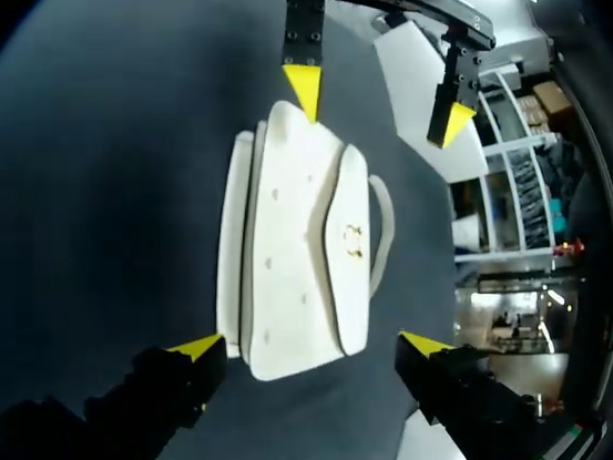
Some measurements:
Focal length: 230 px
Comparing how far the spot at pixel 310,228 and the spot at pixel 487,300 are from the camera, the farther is the spot at pixel 487,300.
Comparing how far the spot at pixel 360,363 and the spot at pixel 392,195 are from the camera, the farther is the spot at pixel 392,195.
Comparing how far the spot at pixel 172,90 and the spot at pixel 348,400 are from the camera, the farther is the spot at pixel 348,400.
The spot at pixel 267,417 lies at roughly 17.1 cm from the camera.
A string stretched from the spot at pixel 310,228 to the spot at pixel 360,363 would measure 20.6 cm.
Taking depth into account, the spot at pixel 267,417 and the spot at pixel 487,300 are 380.5 cm apart.
